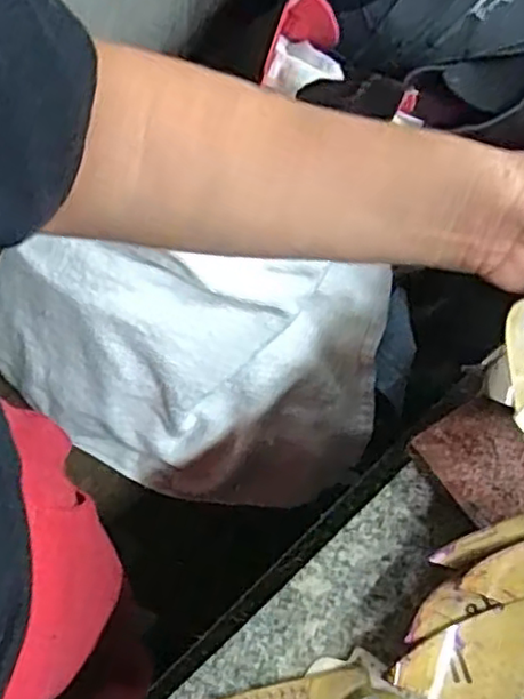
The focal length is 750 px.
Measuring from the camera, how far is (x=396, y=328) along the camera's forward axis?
703 millimetres

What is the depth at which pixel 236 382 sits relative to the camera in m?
0.659

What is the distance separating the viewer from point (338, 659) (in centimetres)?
39.2

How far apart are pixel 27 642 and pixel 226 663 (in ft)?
0.344

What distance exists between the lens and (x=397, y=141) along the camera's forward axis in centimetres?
34.3

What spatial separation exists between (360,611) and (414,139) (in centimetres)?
24.8

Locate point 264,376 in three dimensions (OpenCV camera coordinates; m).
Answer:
(0.004, 0.029, 0.663)

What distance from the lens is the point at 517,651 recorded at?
366 millimetres

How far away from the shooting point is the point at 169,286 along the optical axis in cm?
62.5

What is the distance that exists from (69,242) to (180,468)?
219 millimetres

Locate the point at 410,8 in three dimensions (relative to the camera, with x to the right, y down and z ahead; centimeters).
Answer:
(14.6, -31.6, 76.8)

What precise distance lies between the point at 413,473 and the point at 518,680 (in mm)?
132

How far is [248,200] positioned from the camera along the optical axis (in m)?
0.351

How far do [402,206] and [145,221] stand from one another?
4.75 inches

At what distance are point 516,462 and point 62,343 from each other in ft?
1.377

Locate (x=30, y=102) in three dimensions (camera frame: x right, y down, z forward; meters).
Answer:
(-0.080, -0.083, 0.287)

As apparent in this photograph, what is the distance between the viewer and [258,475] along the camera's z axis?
699 millimetres

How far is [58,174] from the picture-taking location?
0.325 meters
